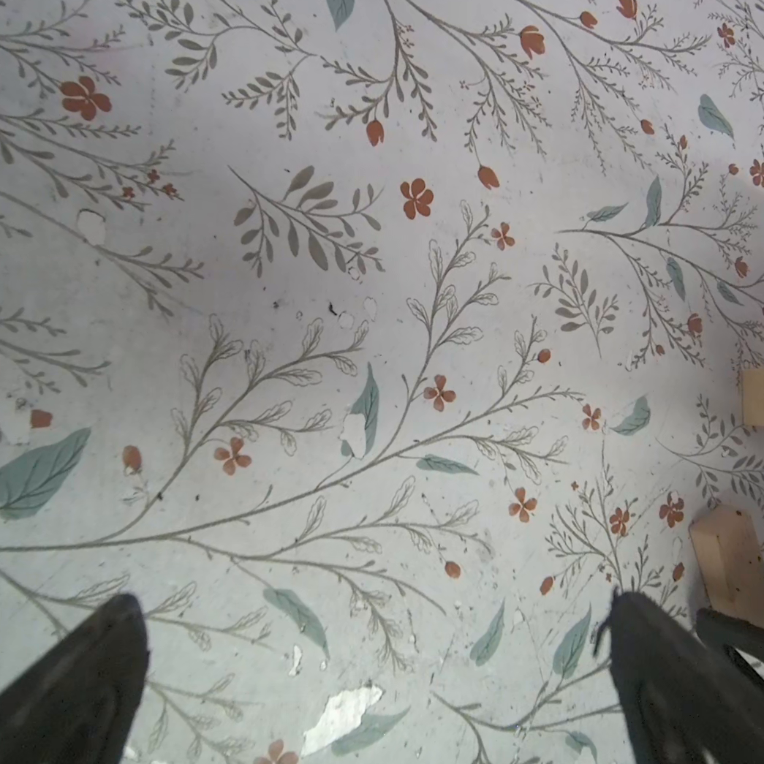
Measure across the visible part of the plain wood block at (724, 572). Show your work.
Actual size: about 3.2 cm
Edge pixels: (702, 579), (762, 561)
Apparent size = sqrt((762 - 702)^2 + (579 - 561)^2) = 63 px
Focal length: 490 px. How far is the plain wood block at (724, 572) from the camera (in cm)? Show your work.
Distance = focal length * actual size / apparent size = 490 * 3.2 / 63 = 24.9 cm
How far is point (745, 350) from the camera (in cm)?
28.6
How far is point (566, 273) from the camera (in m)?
0.242
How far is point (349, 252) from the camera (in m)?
0.203
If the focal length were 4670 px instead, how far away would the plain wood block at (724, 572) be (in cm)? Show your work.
Distance = focal length * actual size / apparent size = 4670 * 3.2 / 63 = 237.2 cm
